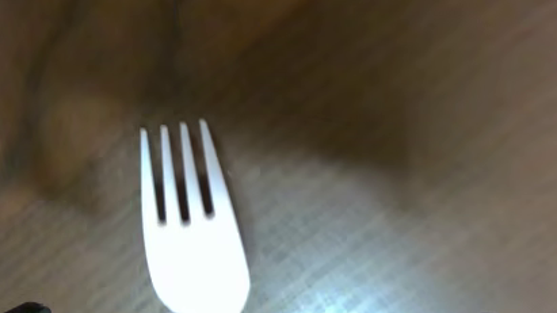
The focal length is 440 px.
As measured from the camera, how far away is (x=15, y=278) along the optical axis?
0.387ft

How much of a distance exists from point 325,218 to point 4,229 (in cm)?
8.7

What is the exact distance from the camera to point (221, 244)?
115 mm

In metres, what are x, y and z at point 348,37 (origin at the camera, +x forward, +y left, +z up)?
(0.107, -0.017, 0.028)

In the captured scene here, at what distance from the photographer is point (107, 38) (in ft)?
0.34

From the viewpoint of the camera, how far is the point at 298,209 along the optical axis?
0.383ft

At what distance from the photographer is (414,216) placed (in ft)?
0.39

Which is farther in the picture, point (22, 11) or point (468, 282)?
point (468, 282)

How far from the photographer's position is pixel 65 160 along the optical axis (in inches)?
4.37

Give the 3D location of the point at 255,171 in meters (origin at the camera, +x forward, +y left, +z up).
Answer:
(0.114, 0.006, -0.004)

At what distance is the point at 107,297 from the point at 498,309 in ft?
0.37

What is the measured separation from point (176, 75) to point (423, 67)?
60 millimetres

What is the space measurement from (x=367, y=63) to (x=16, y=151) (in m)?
0.09

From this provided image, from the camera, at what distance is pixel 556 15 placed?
108 millimetres

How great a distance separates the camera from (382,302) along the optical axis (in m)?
0.12

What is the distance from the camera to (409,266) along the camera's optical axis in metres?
0.12

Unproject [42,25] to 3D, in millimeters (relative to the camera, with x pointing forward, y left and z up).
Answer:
(104, 56, 31)

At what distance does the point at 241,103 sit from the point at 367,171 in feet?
0.12

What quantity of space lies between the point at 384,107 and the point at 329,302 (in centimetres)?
5.6

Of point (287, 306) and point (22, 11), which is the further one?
point (287, 306)
